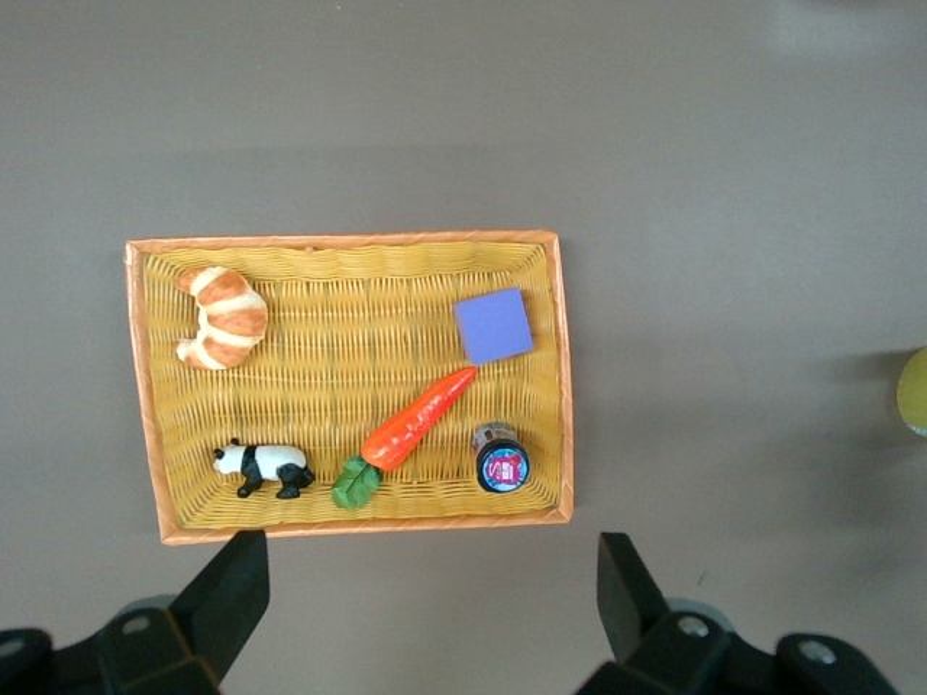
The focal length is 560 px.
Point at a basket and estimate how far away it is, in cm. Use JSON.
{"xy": [362, 329], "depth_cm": 57.7}
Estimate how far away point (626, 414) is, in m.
0.613
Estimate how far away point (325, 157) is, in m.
0.562
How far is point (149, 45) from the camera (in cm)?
54.0
